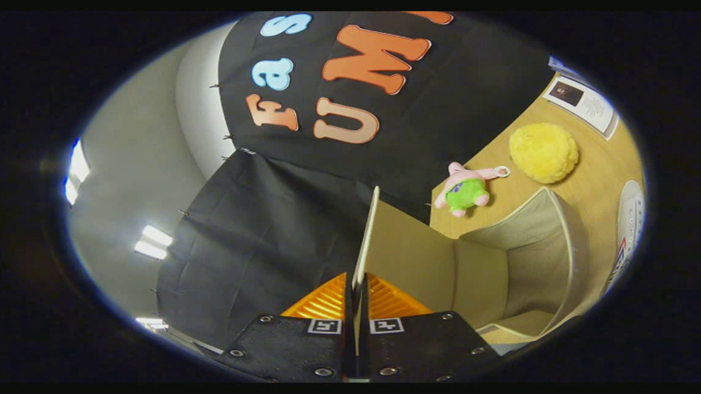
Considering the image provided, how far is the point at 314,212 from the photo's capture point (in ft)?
3.22

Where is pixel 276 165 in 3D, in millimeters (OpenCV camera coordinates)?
(-416, -206, 1055)

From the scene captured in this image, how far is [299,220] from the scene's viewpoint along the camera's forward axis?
3.063 ft

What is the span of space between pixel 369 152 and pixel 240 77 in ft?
2.45

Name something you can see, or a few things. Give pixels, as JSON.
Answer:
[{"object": "storage box", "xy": [534, 264]}, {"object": "worktop", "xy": [588, 185]}]

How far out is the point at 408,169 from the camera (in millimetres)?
892

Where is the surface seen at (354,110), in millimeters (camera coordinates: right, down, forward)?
(12, -388, 707)

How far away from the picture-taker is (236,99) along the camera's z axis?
745mm

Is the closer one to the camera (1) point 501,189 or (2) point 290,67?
(1) point 501,189

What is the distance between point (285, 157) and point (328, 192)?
0.32 metres

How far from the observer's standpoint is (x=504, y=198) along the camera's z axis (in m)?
0.39

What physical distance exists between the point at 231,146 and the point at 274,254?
2.707ft

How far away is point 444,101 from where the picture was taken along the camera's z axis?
0.55m

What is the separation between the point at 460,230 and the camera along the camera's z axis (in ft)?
1.72

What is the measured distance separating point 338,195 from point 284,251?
442 mm

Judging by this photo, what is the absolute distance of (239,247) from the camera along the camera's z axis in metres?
0.77

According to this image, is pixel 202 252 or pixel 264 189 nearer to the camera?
pixel 202 252

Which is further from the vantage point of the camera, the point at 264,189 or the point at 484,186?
the point at 264,189
